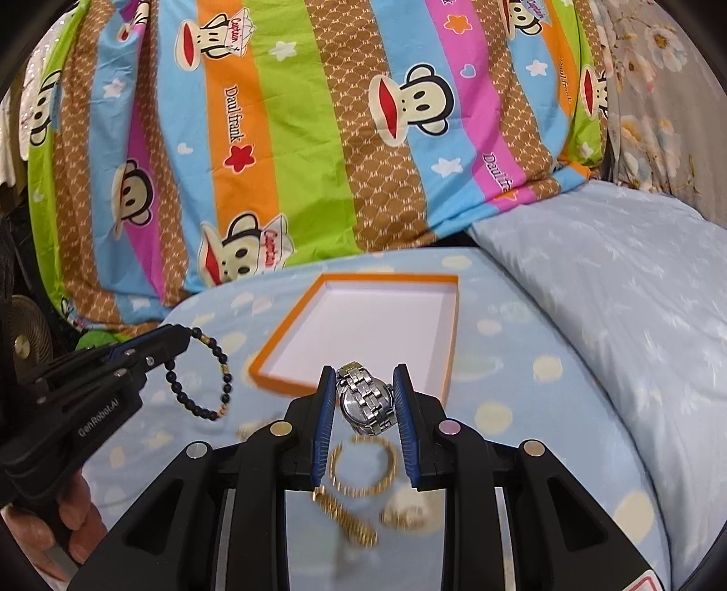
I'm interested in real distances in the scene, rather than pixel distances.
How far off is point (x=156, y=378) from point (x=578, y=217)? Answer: roughly 32.1in
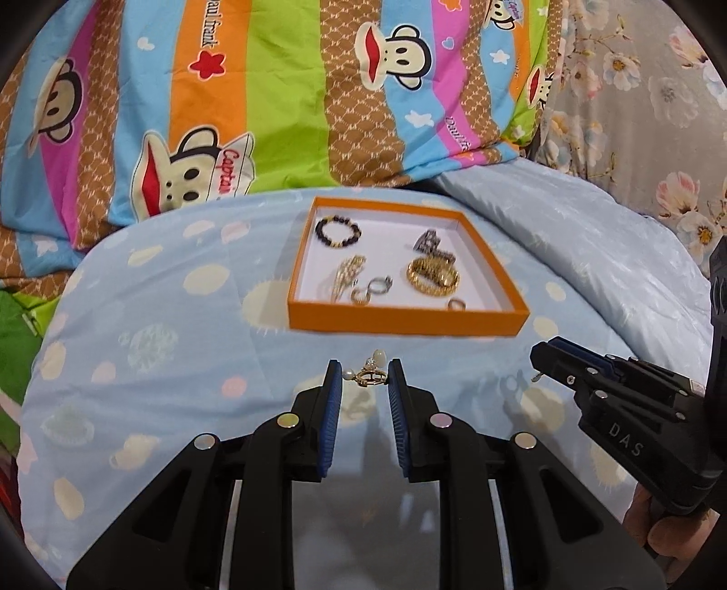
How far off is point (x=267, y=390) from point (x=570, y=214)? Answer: roughly 25.3in
